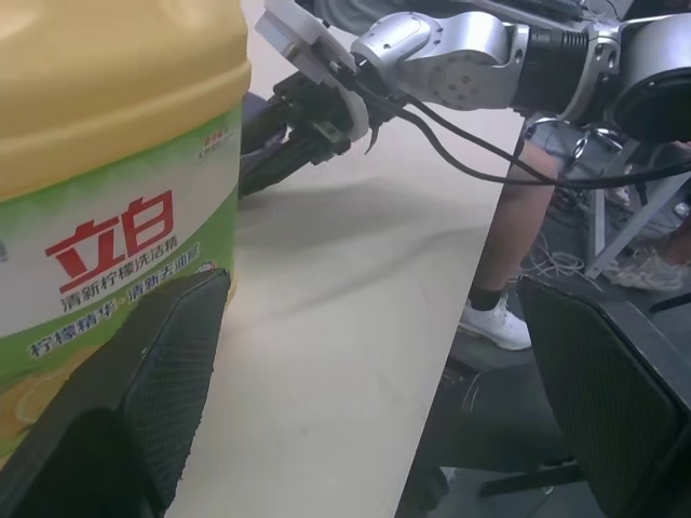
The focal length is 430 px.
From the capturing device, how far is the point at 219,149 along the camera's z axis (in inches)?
5.42

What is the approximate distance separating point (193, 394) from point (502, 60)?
11.53 inches

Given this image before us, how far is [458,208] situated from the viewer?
0.37 m

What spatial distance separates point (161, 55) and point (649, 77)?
0.29m

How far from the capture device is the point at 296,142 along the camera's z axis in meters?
0.30

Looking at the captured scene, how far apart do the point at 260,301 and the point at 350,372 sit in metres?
0.07

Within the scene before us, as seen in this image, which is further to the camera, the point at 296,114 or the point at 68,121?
the point at 296,114

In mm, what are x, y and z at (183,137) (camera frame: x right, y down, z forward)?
(-46, -35, 120)

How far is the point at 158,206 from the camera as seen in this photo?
125mm

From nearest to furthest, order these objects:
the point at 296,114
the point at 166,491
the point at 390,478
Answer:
the point at 166,491 < the point at 390,478 < the point at 296,114

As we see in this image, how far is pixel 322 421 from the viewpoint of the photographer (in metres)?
0.21

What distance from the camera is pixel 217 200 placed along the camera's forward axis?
0.493 ft

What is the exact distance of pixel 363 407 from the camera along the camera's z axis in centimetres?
22.2

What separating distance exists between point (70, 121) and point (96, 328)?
0.06 metres

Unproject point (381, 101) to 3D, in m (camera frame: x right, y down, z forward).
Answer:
(0.026, -0.111, 0.299)

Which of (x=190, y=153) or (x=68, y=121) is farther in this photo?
(x=190, y=153)

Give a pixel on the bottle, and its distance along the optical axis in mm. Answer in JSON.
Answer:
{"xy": [109, 162], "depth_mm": 101}

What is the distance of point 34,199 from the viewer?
0.307 feet
